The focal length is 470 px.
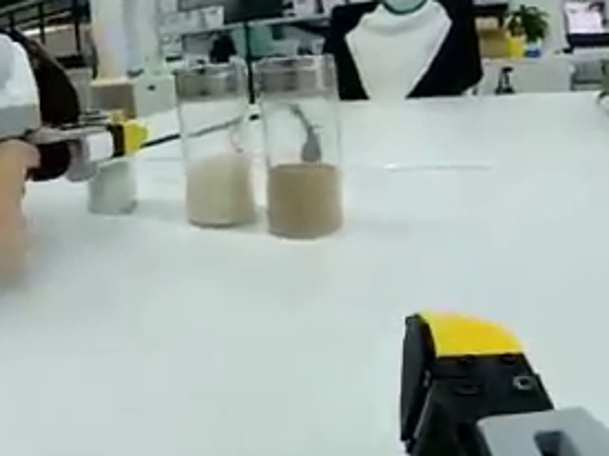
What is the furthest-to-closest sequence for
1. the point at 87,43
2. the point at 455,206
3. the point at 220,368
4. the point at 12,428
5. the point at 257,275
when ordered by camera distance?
the point at 87,43 > the point at 455,206 > the point at 257,275 > the point at 220,368 > the point at 12,428

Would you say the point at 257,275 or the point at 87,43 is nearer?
the point at 257,275

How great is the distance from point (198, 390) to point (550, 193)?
1.068 feet

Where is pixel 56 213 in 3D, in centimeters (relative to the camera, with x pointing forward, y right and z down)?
(38.9, -22.5, -0.7)

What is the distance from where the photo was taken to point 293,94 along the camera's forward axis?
0.30 m

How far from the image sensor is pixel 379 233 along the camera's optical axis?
1.083ft

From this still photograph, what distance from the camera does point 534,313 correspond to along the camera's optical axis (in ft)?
0.71

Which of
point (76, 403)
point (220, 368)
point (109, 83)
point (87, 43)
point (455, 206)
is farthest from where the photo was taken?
point (87, 43)

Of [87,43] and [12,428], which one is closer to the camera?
[12,428]

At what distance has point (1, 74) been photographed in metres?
0.23

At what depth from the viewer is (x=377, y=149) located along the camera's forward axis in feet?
1.90

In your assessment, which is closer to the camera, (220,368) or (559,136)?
(220,368)

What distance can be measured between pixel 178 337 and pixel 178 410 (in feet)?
0.18

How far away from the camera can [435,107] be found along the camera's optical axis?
0.89 m

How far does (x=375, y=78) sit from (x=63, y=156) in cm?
99.6

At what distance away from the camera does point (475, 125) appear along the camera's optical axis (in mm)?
687

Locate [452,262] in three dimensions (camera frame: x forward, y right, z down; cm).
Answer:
(27.9, 9.2, 2.5)

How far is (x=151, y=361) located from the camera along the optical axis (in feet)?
0.65

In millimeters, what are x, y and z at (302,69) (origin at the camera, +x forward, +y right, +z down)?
(291, 1, -101)

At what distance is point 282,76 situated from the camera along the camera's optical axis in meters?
0.29

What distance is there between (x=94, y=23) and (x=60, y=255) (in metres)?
5.62

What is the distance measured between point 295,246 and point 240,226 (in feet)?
0.19

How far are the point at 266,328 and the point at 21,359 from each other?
0.12 metres
